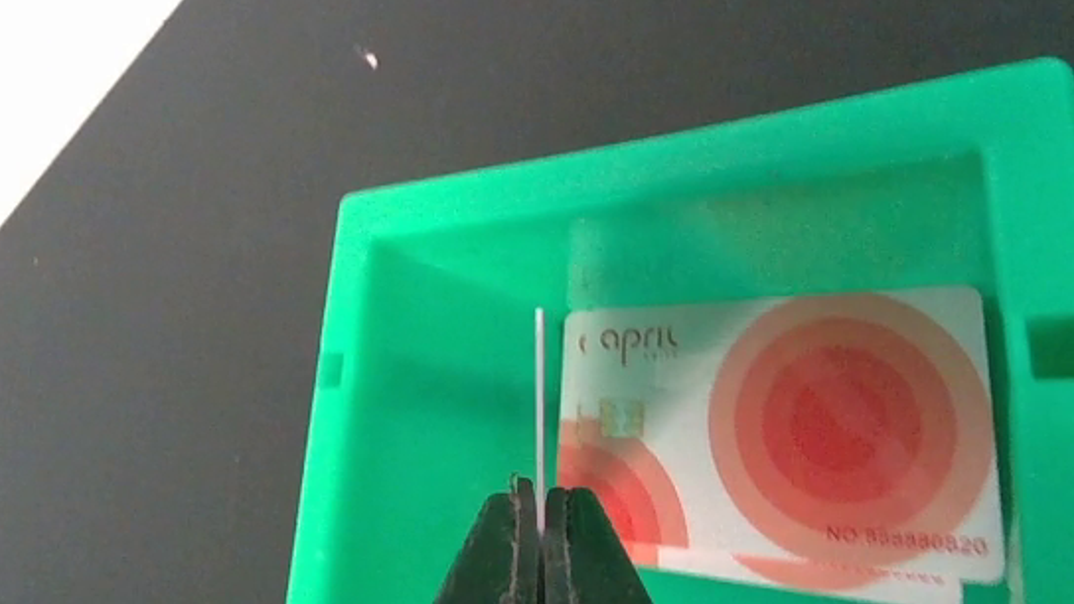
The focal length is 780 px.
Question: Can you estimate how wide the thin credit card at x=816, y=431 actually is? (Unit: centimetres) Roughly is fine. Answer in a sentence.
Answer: From the image, the width of the thin credit card at x=816, y=431 is estimated at 5 centimetres.

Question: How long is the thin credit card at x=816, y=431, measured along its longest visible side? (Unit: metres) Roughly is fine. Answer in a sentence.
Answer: At its longest, the thin credit card at x=816, y=431 measures roughly 0.09 metres.

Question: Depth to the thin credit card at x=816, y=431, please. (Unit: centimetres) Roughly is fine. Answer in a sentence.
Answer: The thin credit card at x=816, y=431 sits 16 centimetres from the camera.

